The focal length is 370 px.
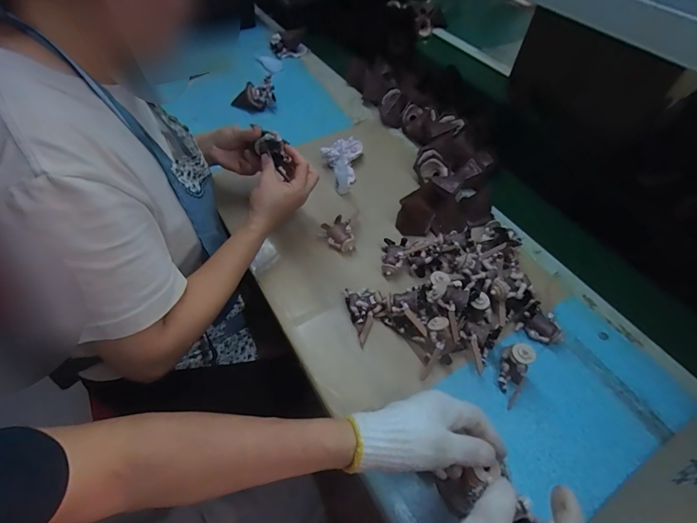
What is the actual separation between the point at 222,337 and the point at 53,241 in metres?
0.350

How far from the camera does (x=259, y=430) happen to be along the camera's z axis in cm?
34.9

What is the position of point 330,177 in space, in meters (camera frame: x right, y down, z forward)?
(-0.034, -0.163, 0.724)

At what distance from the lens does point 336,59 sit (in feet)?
3.602

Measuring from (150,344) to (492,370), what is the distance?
0.426 meters

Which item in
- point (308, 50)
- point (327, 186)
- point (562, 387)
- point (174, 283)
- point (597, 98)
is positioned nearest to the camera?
point (174, 283)

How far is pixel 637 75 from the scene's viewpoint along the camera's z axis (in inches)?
30.37

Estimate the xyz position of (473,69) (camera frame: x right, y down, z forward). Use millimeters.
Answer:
(336, -518, 1001)

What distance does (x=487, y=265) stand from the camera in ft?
1.766

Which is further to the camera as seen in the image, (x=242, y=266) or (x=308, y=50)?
(x=308, y=50)

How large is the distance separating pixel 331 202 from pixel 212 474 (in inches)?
18.65

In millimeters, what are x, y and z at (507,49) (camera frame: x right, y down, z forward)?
(474, -631, 1105)

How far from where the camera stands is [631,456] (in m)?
0.435

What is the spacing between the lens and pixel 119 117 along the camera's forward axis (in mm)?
397

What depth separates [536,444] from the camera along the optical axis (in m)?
0.444

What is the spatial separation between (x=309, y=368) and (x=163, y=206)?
0.908 feet

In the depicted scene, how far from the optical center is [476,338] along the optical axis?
50.1cm

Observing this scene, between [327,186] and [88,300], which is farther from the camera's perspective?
[327,186]

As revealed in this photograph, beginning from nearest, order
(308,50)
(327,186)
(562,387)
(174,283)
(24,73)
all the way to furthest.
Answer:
(24,73) < (174,283) < (562,387) < (327,186) < (308,50)

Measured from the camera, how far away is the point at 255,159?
0.597 meters

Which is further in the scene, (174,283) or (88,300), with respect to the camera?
(174,283)

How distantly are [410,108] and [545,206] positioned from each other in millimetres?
338

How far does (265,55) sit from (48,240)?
0.837 metres
